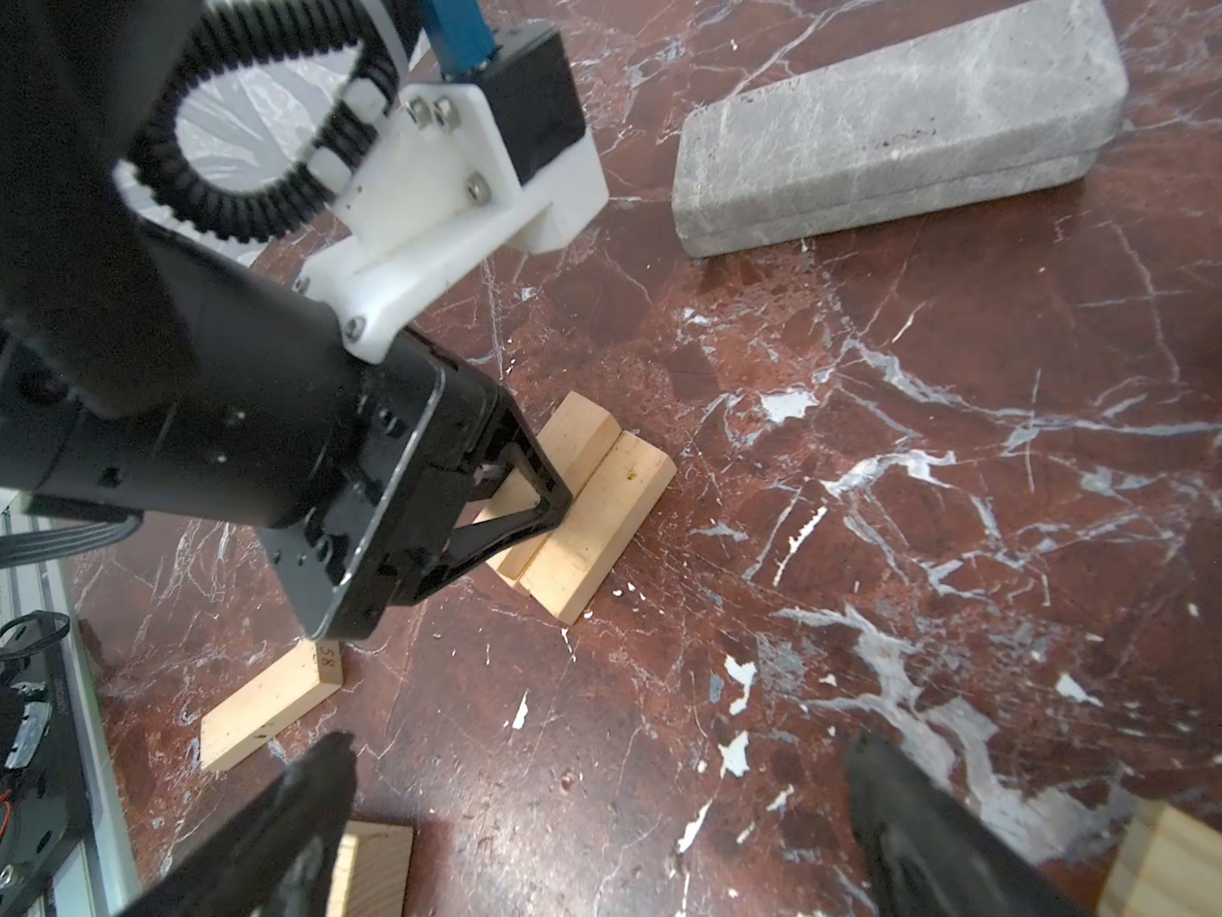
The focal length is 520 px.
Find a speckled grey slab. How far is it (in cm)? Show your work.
Pixel: (897, 127)
Edges: (871, 52), (920, 213)
Size in the image = √((920 − 871)² + (213 − 52)²) = 168 px
Real size ≈ 7.2 cm
Depth = focal length × real size ÷ size in the image = 520 × 7.2 ÷ 168 = 22.3 cm
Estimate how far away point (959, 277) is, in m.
0.20
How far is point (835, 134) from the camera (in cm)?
21.6
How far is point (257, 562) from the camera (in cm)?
31.7
